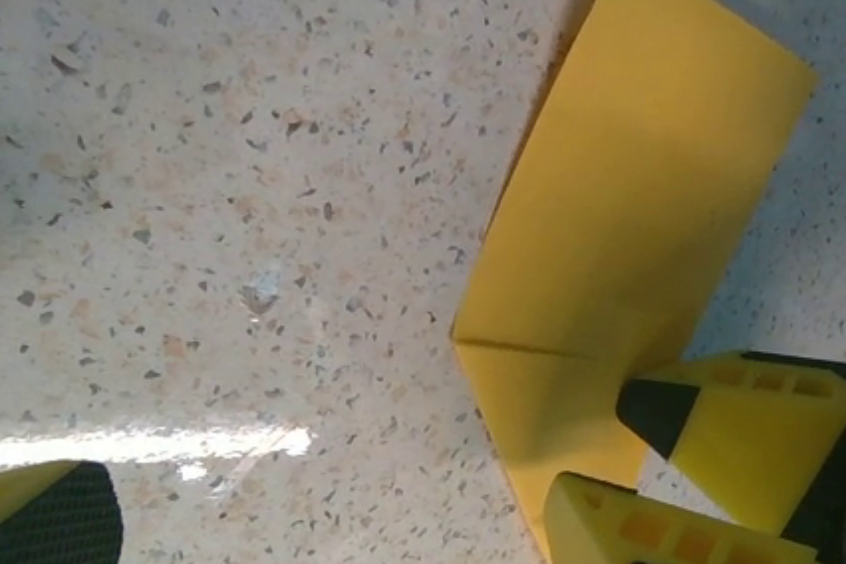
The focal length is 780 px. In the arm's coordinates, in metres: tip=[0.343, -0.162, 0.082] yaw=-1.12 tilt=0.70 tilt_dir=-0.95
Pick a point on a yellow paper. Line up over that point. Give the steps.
Yellow paper: at (672, 110)
Going straight down, the gripper lands at: (241, 295)
Offset right in the image ≈ 0.120 m
Offset up in the image ≈ 0.019 m
Image right, in the arm's axes = (cos(yaw), sin(yaw)) = (cos(-1.12), sin(-1.12)) = (0.436, -0.900)
Image up, in the arm's axes = (-sin(yaw), cos(yaw)) = (0.900, 0.436)
Move = offset right · image right + offset up · image up = 0.120 · (0.436, -0.900) + 0.019 · (0.900, 0.436) = (0.069, -0.100) m
Target = tip + move = (0.343, -0.162) + (0.069, -0.100) = (0.412, -0.262) m
Distance to move = √(0.069² + (-0.100)²) = 0.121 m
Lined up already (within 0.02 m)? 0.121 ≥ 0.02, so no
